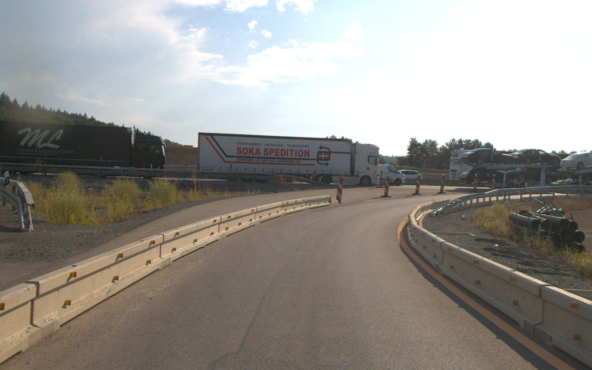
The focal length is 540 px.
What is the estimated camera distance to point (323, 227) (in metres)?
16.9

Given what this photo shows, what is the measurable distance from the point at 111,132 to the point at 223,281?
132ft

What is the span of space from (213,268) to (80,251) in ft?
10.4

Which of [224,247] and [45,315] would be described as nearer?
[45,315]

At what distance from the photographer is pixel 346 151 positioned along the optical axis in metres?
49.6

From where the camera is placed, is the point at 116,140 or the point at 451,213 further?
the point at 116,140

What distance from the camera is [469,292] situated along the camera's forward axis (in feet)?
24.6

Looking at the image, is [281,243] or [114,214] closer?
[281,243]

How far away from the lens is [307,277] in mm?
8364

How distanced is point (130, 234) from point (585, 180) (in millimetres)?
53321

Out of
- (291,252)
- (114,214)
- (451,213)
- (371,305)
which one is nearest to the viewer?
(371,305)

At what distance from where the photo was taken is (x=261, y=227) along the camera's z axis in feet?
52.2

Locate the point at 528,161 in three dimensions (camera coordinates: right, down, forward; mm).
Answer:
(23095, -2267, 53531)

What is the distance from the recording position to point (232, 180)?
45.4 metres

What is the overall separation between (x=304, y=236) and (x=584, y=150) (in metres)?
51.3

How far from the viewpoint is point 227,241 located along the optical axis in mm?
12486

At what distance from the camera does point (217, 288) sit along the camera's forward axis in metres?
7.41

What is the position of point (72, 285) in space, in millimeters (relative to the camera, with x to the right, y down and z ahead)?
(-2301, 980, 5678)

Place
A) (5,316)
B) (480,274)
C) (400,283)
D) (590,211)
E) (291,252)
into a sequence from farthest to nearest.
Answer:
(590,211) > (291,252) > (400,283) > (480,274) > (5,316)

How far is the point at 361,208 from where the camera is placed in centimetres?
2730

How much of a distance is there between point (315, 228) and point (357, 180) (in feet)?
111

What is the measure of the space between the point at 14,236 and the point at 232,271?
6.52 metres

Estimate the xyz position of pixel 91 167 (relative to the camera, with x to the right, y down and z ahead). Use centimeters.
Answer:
(-1575, -130, 4252)
